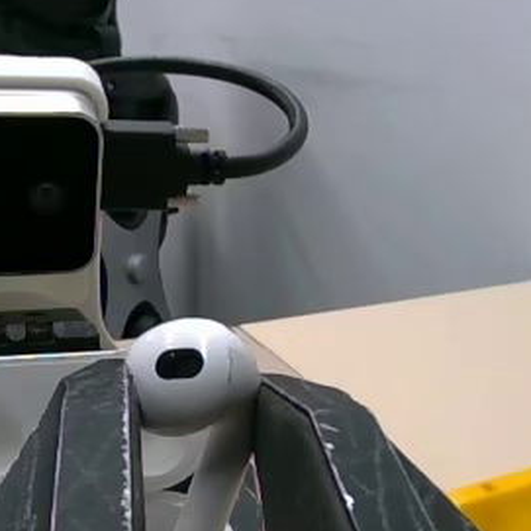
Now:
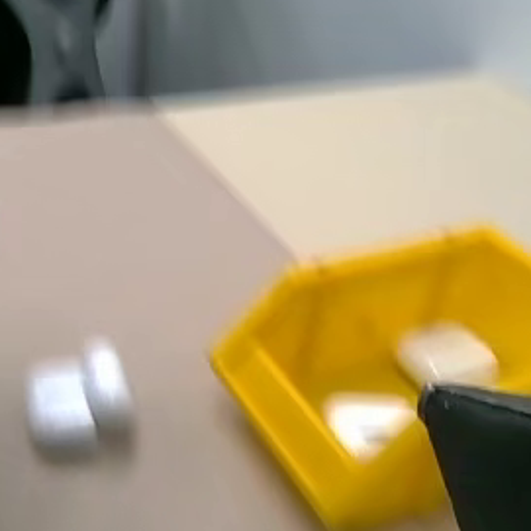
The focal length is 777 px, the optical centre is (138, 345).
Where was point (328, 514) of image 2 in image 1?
out of view
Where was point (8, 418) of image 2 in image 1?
out of view
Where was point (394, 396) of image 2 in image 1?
out of view
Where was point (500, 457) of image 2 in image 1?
on the gripper
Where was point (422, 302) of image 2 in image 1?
out of view
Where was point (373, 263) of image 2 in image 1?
out of view
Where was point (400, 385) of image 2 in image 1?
out of view
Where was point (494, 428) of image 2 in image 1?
on the gripper
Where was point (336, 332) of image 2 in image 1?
out of view
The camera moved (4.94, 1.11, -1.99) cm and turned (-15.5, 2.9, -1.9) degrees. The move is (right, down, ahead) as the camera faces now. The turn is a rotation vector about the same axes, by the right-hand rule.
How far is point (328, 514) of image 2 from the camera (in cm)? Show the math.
In image 1: out of view, so can't triangulate
Estimated depth ≈ 32.7 cm
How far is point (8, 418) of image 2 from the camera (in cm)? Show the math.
In image 1: out of view, so can't triangulate
Estimated depth ≈ 38.0 cm
